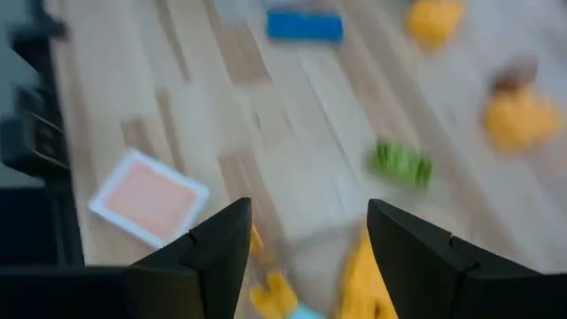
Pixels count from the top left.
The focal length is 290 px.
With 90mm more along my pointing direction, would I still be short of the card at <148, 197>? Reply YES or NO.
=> YES.
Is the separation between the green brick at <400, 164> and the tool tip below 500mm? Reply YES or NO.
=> YES.
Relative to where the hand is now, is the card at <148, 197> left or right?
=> left
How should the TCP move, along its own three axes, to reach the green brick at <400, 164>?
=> 111mm to the right, 52mm down and 180mm forward.
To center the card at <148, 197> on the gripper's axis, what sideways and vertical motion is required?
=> 137mm to the left and 71mm down.
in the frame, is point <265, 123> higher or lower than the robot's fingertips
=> Higher.
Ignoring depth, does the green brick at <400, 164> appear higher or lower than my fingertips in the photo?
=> Higher.
